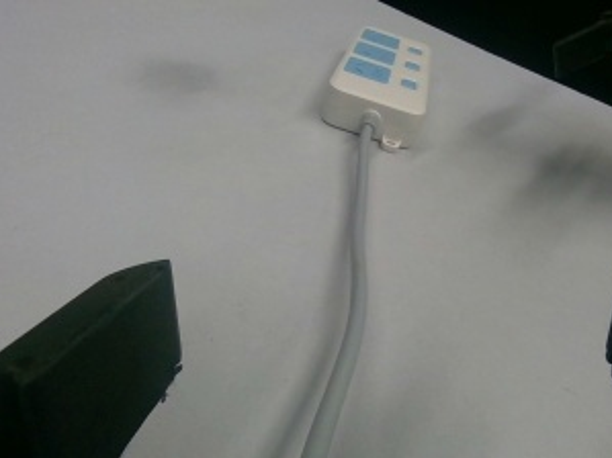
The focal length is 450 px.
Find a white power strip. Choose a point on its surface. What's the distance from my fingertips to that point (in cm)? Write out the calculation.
Where the fingertips would meet: pixel (390, 275), depth ≈ 11.4 cm
White power strip: pixel (379, 78), depth ≈ 33.3 cm
Ahead = object depth − fingertip depth = 33.3 − 11.4 = 21.9 cm
Right of the fingertips ≈ 1.1 cm
Down from the fingertips ≈ -13.3 cm
Total distance = √(ahead² + right² + down²) = √(21.9² + 1.1² + (-13.3)²) = 25.6 cm
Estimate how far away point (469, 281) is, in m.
0.238
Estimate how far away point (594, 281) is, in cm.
26.6
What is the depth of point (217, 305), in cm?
18.7
